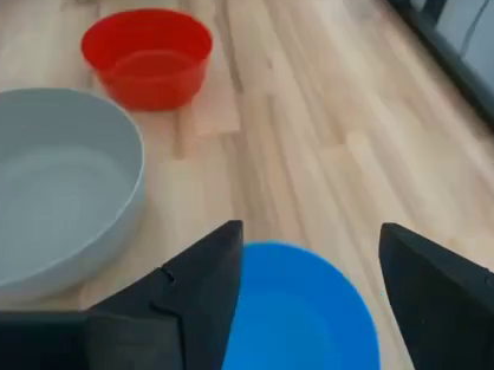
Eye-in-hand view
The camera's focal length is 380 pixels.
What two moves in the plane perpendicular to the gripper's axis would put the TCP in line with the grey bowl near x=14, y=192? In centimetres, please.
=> 21.4 left / 6.1 down
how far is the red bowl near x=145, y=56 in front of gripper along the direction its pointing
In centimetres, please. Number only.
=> 33.1
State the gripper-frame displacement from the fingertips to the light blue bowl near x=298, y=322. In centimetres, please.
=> 0.0 left / 12.5 down / 10.4 forward
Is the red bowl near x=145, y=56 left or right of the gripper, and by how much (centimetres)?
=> 15.8 left
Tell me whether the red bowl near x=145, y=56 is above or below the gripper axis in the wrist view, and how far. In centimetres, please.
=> 2.7 up
